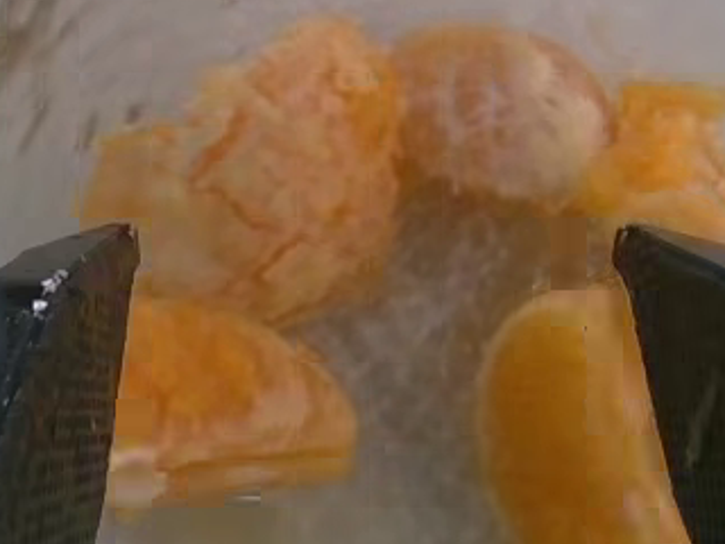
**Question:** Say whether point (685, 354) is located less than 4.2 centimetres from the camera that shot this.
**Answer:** no

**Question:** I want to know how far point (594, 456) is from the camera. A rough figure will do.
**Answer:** 14 centimetres

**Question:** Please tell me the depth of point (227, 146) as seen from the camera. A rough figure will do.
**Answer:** 13 centimetres

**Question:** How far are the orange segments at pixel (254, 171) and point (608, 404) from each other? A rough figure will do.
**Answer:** 6 centimetres

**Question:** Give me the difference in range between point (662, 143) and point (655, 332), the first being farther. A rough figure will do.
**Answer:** 5 centimetres

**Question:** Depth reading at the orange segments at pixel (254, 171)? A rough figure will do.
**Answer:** 13 centimetres

